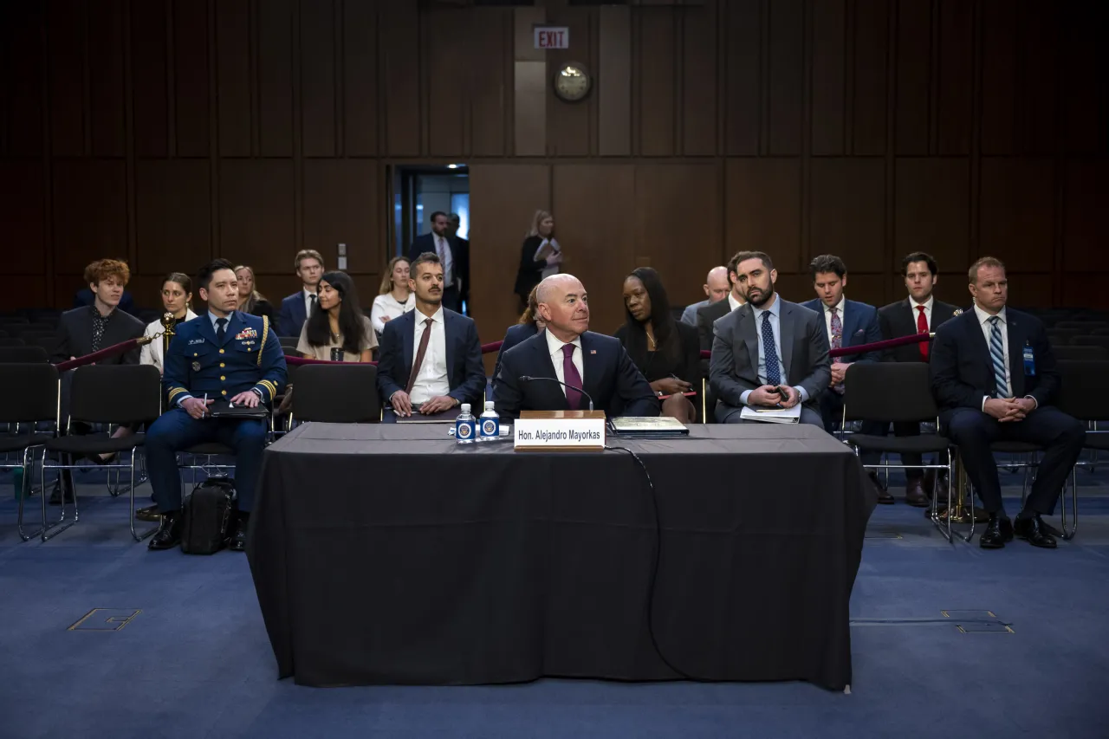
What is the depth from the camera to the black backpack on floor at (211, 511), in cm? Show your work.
Opposite edges: (212, 478), (205, 554)
Real size parallel to the image plane ≈ 36.2 cm
Size in pixels = √((212 - 205)² + (554 - 478)²) = 76 px
Focal length ≈ 1050 px
Depth = focal length · real size / size in pixels = 1050 · 36.2 / 76 = 500.1 cm
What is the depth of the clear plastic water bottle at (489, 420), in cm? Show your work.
Opposite edges: (488, 400), (489, 440)
Real size parallel to the image plane ≈ 13.1 cm
Size in pixels = √((489 - 488)² + (440 - 400)²) = 40 px
Depth = focal length · real size / size in pixels = 1050 · 13.1 / 40 = 343.9 cm
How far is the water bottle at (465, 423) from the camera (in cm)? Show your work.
Opposite edges: (465, 402), (464, 443)
Real size parallel to the image plane ≈ 13.1 cm
Size in pixels = √((465 - 464)² + (443 - 402)²) = 41 px
Depth = focal length · real size / size in pixels = 1050 · 13.1 / 41 = 335.5 cm
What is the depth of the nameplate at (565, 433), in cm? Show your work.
Opposite edges: (513, 431), (606, 430)
Real size parallel to the image plane ≈ 28.5 cm
Size in pixels = √((606 - 513)² + (431 - 430)²) = 93 px
Depth = focal length · real size / size in pixels = 1050 · 28.5 / 93 = 321.8 cm
